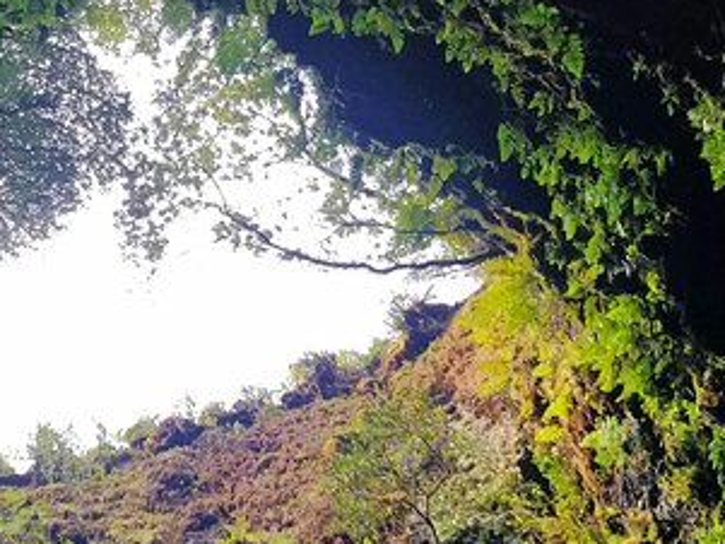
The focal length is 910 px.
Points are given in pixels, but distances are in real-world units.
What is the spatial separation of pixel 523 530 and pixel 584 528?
1.33 metres

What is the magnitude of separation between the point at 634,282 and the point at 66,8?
18.9 feet

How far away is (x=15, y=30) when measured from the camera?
877cm

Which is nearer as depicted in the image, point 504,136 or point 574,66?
point 574,66

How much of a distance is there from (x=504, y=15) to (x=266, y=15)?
8.31 feet

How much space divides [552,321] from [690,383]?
2.22 meters

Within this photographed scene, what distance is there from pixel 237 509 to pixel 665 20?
1162 cm

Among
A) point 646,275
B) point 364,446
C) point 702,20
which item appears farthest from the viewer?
point 364,446

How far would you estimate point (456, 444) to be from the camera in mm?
12616

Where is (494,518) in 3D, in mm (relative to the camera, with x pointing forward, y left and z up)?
(11639, -1494, -2900)

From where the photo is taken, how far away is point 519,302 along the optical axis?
9.93 m

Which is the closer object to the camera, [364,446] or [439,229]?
[439,229]

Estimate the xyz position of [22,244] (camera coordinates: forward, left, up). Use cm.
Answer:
(1630, 633, 49)

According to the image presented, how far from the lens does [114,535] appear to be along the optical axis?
15.5 m

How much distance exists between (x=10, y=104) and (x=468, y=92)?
361 inches

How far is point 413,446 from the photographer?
1259 cm

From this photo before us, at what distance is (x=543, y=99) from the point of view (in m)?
7.80

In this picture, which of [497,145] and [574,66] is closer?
[574,66]

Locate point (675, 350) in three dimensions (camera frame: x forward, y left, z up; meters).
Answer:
(7.78, -2.37, -0.58)

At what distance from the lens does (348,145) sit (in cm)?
980

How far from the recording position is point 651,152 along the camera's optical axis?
23.8 feet

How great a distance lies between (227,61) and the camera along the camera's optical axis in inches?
377

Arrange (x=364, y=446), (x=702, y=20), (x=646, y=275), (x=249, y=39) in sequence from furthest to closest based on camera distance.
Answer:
(x=364, y=446), (x=249, y=39), (x=646, y=275), (x=702, y=20)
